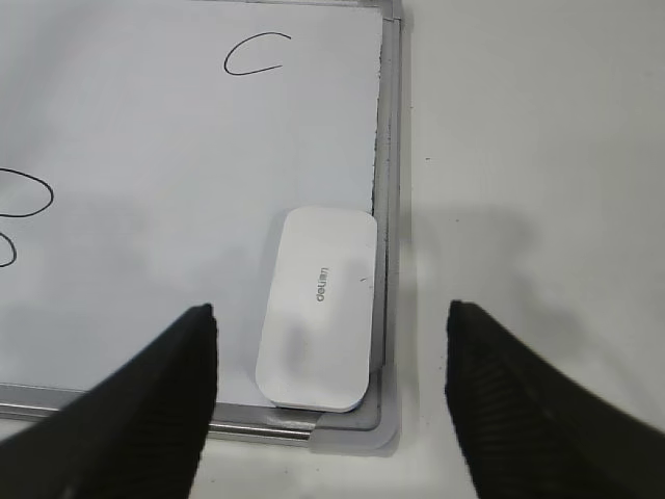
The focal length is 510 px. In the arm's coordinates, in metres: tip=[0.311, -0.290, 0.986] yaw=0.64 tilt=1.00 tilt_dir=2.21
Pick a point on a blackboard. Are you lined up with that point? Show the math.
Blackboard: at (157, 155)
Where the gripper would land if lowered straight down: (324, 465)
Gap right in the picture: about -0.133 m
Gap up in the picture: about 0.231 m
Picture right, in the arm's axes = (cos(yaw), sin(yaw)) = (cos(0.64), sin(0.64)) = (0.802, 0.597)
Picture up, in the arm's axes = (-sin(yaw), cos(yaw)) = (-0.597, 0.802)
Move = gap right * picture right + gap up * picture up = -0.133 * (0.802, 0.597) + 0.231 * (-0.597, 0.802) = (-0.245, 0.106) m
New position = tip + move = (0.311, -0.290) + (-0.245, 0.106) = (0.066, -0.184) m
Distance to move = sqrt((-0.245)^2 + 0.106^2) = 0.267 m
Lined up (within 0.02 m)? 0.267 >= 0.02, so no
